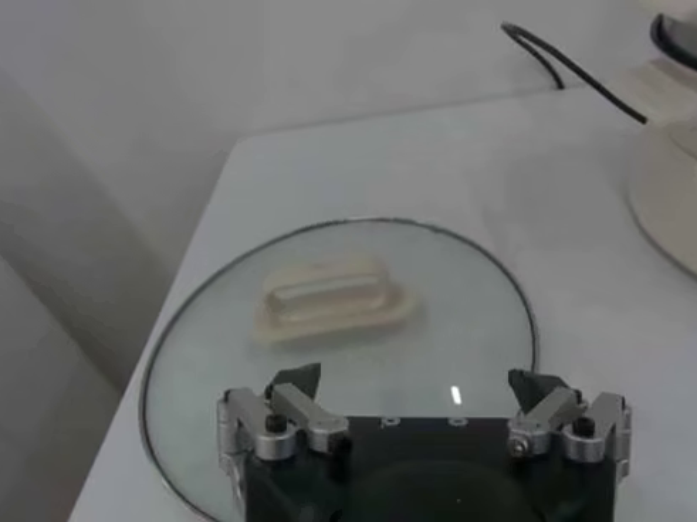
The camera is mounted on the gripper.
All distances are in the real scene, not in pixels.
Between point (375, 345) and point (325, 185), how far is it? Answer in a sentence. The estimated distance from point (375, 345) to point (325, 185) is 23.6cm.
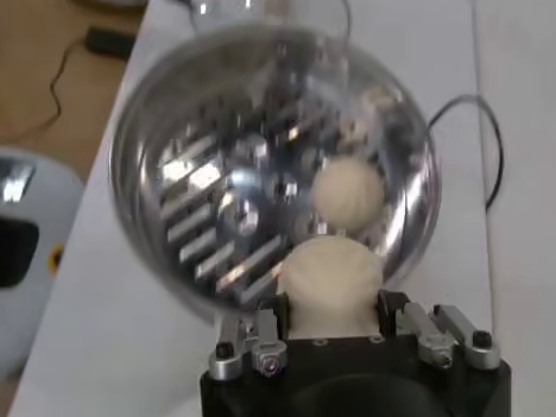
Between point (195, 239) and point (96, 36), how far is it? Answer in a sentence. The estimated distance from point (195, 239) to point (96, 36) is 137.4cm.
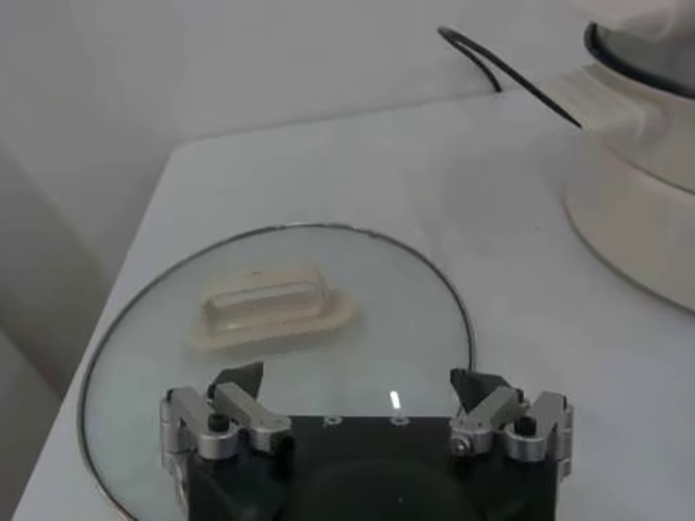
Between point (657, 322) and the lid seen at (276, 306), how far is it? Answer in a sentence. The estimated distance from point (657, 322) to the lid seen at (276, 306) is 25.2cm.
